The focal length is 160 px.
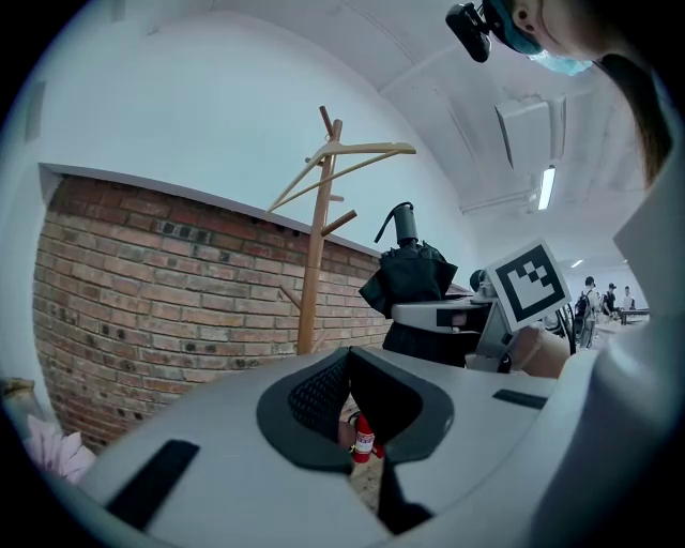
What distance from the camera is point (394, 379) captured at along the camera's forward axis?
6.8 cm

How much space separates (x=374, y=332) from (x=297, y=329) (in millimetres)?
522

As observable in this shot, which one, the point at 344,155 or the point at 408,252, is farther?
the point at 344,155

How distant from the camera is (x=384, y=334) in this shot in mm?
1060

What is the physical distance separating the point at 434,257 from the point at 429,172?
80.09 inches

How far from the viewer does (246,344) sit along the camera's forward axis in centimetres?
55.2

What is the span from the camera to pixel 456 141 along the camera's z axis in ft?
5.267

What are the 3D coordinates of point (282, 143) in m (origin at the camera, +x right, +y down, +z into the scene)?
(-0.258, -0.531, 0.541)

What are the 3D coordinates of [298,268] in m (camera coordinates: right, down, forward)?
(-0.211, -0.018, 0.716)

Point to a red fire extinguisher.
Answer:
(365,439)

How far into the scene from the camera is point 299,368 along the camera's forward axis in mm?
77

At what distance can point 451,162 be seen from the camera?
198.6cm

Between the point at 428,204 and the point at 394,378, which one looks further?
the point at 428,204

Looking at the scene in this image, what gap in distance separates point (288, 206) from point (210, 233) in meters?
0.319

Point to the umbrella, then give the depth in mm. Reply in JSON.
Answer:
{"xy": [413, 277], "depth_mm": 200}

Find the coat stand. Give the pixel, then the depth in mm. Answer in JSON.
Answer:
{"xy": [317, 258], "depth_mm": 348}

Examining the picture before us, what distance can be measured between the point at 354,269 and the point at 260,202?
23.68 inches

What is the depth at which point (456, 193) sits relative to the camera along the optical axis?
253.3 cm

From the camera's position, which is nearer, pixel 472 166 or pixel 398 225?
pixel 398 225

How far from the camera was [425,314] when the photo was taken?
167 mm
